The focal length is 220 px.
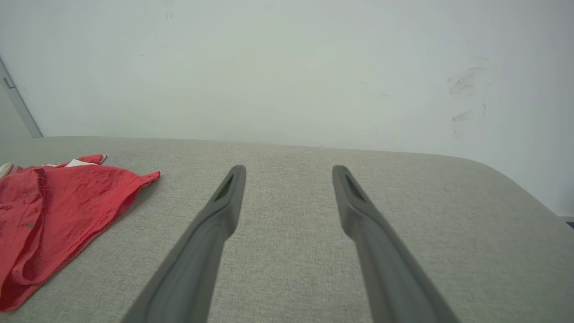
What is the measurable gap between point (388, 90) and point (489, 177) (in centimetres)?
29.4

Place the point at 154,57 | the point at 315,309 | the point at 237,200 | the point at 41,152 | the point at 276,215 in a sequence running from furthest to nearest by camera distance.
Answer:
1. the point at 154,57
2. the point at 41,152
3. the point at 276,215
4. the point at 315,309
5. the point at 237,200

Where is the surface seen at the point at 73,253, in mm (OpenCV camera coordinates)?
(-218, 96, 213)

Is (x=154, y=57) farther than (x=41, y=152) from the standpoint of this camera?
Yes

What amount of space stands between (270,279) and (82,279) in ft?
0.575

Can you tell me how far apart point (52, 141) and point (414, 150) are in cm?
91.6

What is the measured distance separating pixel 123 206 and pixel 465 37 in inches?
28.32

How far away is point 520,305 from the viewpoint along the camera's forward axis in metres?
0.176

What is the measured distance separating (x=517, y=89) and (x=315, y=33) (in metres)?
0.509

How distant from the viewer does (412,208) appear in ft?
0.922

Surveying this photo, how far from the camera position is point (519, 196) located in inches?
12.26

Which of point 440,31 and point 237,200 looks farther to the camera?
point 440,31

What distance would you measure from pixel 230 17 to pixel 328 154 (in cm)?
41.0

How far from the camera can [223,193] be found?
9.1 centimetres

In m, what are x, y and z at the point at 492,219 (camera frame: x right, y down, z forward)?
(0.260, 0.076, 0.268)

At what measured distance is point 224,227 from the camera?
0.081 meters

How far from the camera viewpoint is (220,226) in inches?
3.12

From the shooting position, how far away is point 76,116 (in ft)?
2.394

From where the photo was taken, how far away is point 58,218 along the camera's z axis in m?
0.230

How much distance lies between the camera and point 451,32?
1.558 ft

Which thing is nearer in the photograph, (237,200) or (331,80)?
(237,200)

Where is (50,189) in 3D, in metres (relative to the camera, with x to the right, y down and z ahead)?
(-0.278, 0.036, 0.245)

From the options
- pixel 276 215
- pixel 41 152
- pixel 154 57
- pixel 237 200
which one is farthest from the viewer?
pixel 154 57
